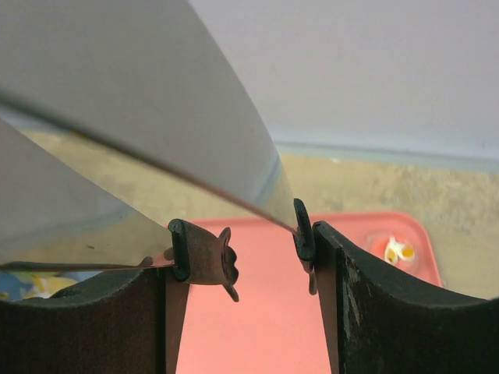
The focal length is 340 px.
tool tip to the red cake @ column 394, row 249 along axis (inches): 3.0
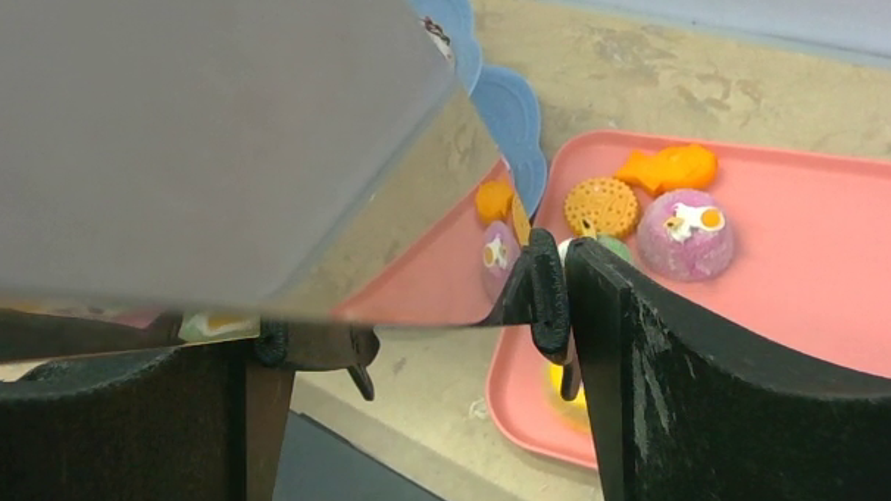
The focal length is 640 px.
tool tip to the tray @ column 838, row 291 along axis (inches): 3.6
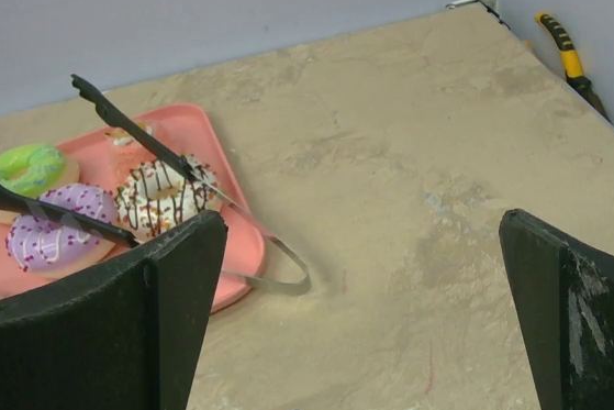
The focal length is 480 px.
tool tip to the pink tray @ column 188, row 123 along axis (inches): 8.2
